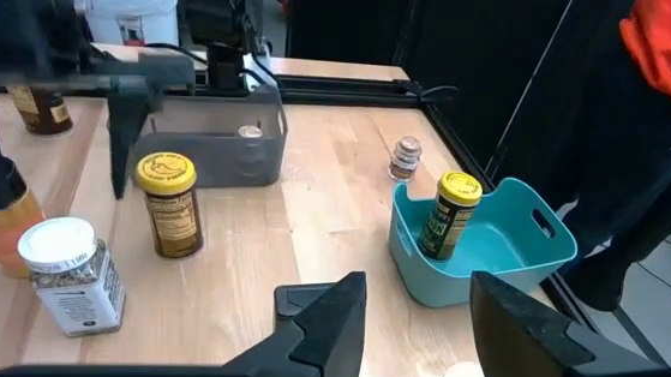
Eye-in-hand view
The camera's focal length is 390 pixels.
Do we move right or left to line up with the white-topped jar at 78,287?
left
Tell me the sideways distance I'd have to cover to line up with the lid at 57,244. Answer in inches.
left: 9.6 in
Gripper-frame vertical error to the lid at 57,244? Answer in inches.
down: 2.3 in
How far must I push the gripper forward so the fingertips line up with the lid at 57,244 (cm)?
15.7 cm
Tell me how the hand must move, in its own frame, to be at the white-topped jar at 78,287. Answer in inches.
left: 9.5 in, down: 3.8 in, forward: 6.3 in
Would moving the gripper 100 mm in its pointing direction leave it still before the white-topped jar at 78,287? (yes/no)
yes
